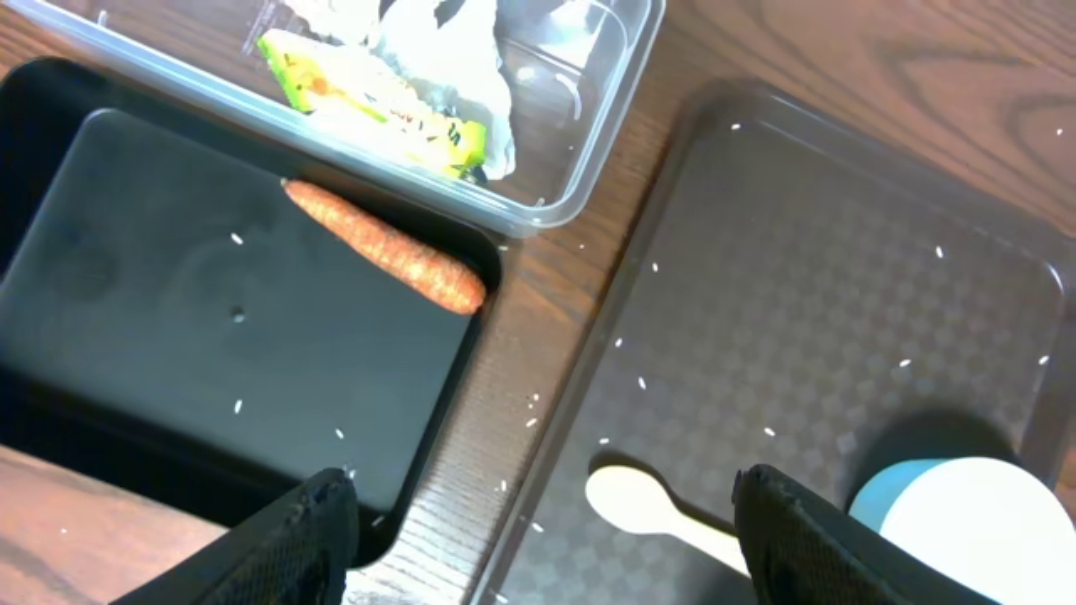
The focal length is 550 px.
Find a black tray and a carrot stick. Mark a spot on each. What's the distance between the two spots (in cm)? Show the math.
Black tray: at (137, 338), depth ~ 30.6 cm
Carrot stick: at (389, 251), depth ~ 30.1 cm
Offset across the image ~ 15.3 cm
Depth offset = 30.6 - 30.1 = 0.5 cm
Distance = sqrt(offset across the image**2 + depth offset**2) = sqrt(15.3**2 + 0.5**2) = 15.3 cm
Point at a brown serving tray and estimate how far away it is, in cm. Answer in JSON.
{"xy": [807, 286], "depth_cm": 34.2}
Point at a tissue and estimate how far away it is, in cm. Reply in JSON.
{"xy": [429, 42], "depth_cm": 29.8}
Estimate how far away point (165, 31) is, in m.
0.32
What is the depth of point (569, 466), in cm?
32.2
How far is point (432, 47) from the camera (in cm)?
29.8
